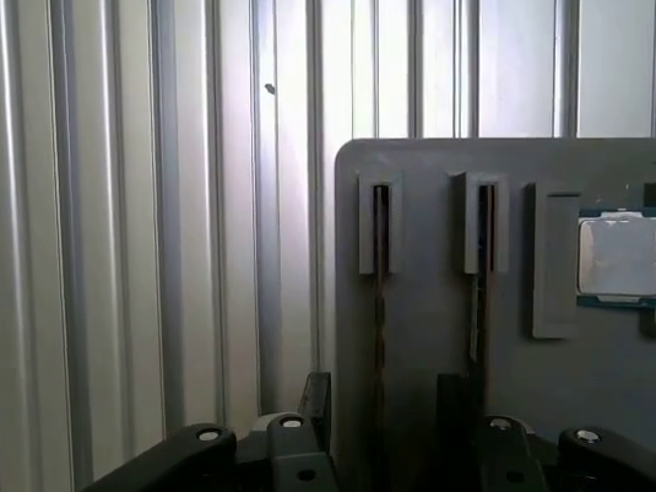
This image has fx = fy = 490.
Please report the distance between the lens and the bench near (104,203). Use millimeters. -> 199
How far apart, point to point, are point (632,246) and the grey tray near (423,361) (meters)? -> 0.088
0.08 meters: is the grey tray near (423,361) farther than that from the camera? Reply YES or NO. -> YES
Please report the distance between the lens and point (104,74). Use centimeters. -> 19.6
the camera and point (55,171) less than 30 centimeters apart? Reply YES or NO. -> YES
